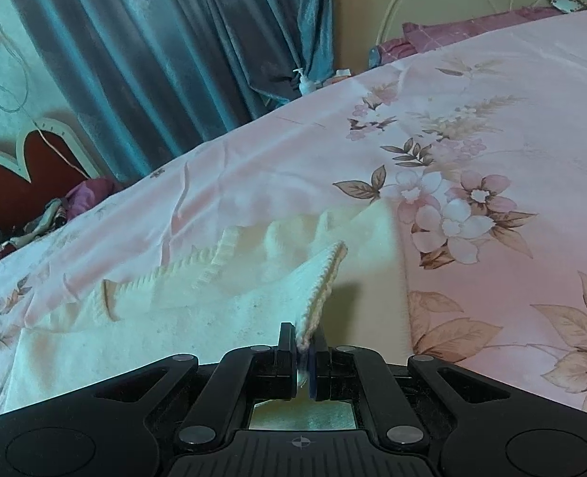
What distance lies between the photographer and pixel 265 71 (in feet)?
4.478

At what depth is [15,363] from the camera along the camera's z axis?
30.8 cm

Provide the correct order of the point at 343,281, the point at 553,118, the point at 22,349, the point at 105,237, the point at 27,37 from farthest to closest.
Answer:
the point at 27,37, the point at 105,237, the point at 22,349, the point at 553,118, the point at 343,281

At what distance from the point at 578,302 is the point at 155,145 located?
162.4cm

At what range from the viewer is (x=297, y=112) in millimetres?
437

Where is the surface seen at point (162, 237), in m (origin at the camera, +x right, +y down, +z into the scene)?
(-0.139, -0.002, 0.362)

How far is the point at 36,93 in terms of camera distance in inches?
50.53

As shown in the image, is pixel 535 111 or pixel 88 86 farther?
pixel 88 86

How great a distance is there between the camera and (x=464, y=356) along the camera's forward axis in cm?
16.7

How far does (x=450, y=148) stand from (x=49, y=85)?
1.750 metres

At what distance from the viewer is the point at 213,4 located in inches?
45.45

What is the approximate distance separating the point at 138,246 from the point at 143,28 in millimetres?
1274

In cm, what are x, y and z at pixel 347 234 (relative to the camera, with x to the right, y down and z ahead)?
(3.9, -0.3, 25.5)

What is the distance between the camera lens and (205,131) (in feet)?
4.968

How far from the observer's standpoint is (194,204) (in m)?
0.378

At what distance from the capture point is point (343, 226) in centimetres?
26.4

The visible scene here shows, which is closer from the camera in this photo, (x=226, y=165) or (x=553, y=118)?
(x=553, y=118)

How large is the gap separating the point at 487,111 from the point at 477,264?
0.632ft

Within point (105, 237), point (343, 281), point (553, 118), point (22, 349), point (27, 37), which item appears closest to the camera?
point (343, 281)

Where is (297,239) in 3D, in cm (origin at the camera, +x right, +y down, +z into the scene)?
(0.3, 0.1, 27.7)

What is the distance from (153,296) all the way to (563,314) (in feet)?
1.021

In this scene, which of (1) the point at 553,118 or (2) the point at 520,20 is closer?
(1) the point at 553,118

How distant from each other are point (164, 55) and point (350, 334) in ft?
4.822
